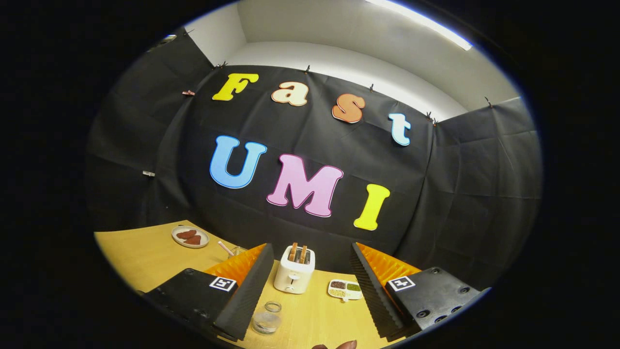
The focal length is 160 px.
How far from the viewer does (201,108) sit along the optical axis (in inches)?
31.64

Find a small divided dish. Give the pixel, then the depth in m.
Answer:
[345,289], 0.508 m

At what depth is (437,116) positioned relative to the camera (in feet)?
3.081

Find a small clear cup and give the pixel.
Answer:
(266, 321)

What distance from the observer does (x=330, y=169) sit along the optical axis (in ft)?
2.653

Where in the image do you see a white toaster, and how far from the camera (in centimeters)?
(294, 274), 41.4 centimeters

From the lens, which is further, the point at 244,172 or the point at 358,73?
the point at 358,73

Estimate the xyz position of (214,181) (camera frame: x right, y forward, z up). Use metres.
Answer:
(-0.561, 0.773, -0.004)

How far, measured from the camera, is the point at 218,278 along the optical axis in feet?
0.202

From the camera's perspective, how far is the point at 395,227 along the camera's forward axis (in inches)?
32.16

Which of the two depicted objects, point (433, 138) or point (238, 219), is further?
point (433, 138)

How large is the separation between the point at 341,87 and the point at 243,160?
2.693 ft

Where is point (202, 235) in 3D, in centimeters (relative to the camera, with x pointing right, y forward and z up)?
(-57.6, 62.5, -32.6)

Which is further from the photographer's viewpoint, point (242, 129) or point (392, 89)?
point (392, 89)

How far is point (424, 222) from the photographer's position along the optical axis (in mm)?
804

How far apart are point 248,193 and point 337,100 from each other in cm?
81.2

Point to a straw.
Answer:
(223, 245)

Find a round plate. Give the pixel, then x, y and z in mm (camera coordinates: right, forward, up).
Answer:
(190, 236), at (-607, 555, -315)

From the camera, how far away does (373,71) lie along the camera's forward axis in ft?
3.128

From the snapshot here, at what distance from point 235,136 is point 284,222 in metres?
0.612

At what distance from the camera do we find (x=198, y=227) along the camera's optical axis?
741 millimetres

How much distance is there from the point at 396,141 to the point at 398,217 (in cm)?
53.1
